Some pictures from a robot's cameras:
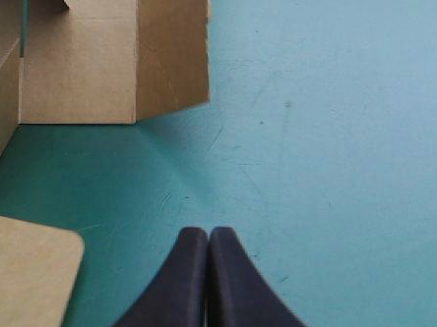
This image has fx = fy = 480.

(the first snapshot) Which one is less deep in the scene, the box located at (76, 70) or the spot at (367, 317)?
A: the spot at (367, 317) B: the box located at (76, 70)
A
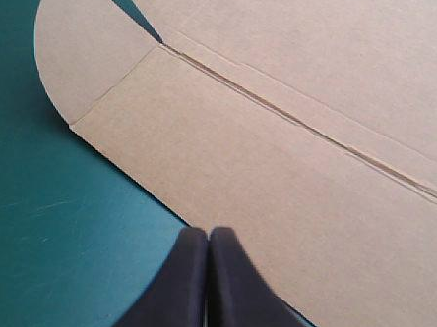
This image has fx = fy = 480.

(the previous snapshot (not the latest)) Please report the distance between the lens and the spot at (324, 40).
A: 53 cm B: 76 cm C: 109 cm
A
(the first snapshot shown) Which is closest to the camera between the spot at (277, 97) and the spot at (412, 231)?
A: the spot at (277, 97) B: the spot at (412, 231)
B
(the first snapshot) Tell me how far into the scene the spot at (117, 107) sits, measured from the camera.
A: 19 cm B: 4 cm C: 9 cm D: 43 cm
D
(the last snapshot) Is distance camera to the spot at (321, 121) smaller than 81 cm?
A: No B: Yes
B
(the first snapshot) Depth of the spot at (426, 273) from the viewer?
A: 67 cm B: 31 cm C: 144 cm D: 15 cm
B
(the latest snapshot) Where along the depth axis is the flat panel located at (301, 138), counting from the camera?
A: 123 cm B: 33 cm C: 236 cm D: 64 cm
B
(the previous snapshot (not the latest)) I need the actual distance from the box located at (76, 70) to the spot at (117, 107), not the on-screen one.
5 cm
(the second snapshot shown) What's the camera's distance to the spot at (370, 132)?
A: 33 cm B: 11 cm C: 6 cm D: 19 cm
A
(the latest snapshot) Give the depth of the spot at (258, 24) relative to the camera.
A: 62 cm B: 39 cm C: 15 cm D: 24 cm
B
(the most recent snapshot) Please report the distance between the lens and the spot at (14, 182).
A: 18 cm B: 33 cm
B
